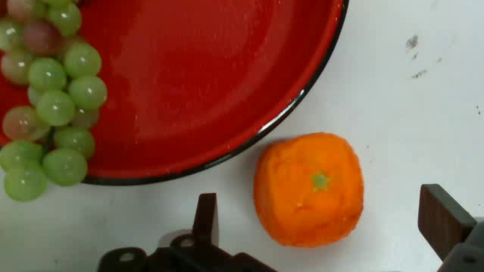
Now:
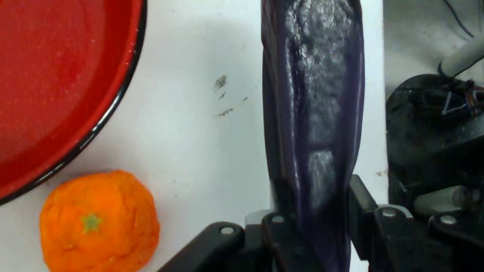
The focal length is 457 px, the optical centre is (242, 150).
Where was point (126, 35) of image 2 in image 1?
out of view
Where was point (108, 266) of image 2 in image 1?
[338, 226]
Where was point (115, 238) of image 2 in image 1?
[346, 197]
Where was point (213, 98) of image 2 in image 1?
[405, 60]
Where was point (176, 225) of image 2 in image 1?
[374, 191]
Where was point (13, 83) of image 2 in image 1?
[205, 47]
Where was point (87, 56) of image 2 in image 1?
[277, 18]
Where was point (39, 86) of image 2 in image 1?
[231, 50]
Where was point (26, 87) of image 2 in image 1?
[217, 51]
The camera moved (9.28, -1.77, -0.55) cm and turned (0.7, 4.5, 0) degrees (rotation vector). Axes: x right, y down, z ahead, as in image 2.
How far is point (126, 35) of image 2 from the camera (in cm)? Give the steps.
In image 1: out of view, so can't triangulate
Depth by eye ≈ 25.5 cm
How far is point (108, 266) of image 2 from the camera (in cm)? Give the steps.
In image 1: (338, 226)
Lens distortion: small
Without the rotation = (338, 226) rotated by (-0.7, -4.5, 0) degrees = (301, 231)
Shift in x = 301 − 108 = 193 px
Pixels from centre = 301 − 242 = 59 px
Depth = (focal length × move right − pixels from centre × move ahead) ÷ shift = (457 × 9.28 − 59 × (-0.55)) ÷ 193 = (4240.96 − (-32.45)) ÷ 193 = 4273.41 ÷ 193 = 22.1 cm
